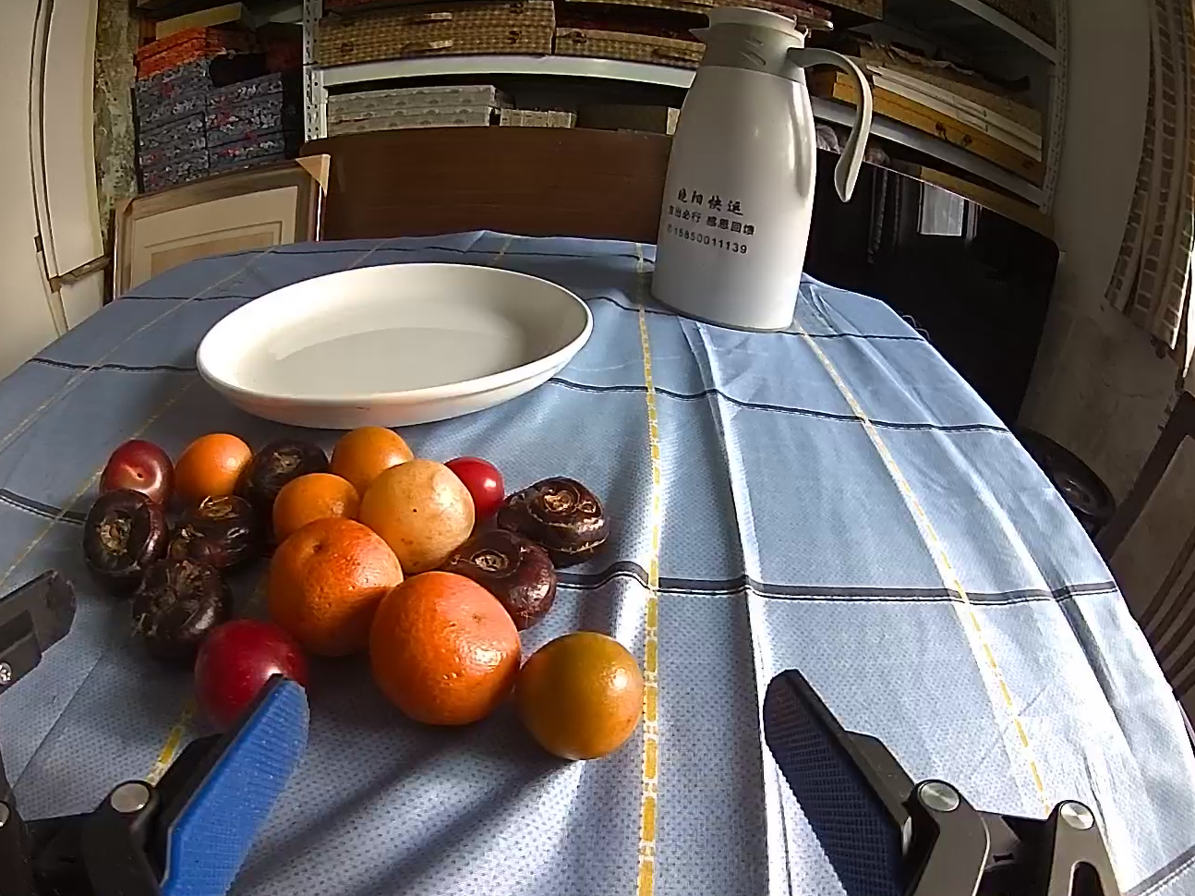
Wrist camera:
[request] If the orange fruit seen at (443, 645) were picked up and set down at the tall white thermos jug, which way would it have moved across the image: left or right? Format: JSON
[reply] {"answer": "right"}
[request] To reach where the tall white thermos jug sits, must the orange fruit seen at (443, 645) move closer to the camera or farther from the camera? Format: JSON
[reply] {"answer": "farther"}
[request] Which way does the white plate seen at (392, 345) have to go in the picture to reach the orange fruit seen at (443, 645)? Up or down? Format: JSON
[reply] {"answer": "down"}
[request] If the robot picked up the orange fruit seen at (443, 645), which way would it have to carry it in the image to reach the tall white thermos jug, down or up? Format: JSON
[reply] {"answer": "up"}
[request] is the orange fruit seen at (443, 645) less than 7.6 cm across
Format: JSON
[reply] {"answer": true}
[request] If the robot picked up the white plate seen at (392, 345) and set it down at the orange fruit seen at (443, 645), would the object move farther from the camera or closer to the camera? Format: JSON
[reply] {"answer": "closer"}
